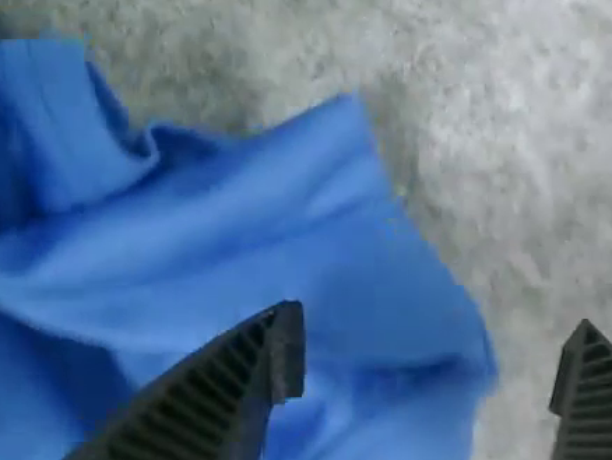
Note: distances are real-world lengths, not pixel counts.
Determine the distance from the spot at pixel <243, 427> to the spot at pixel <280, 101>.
84 mm

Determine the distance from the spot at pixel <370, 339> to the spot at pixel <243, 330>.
43 mm

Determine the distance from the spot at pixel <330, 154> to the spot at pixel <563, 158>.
68 mm

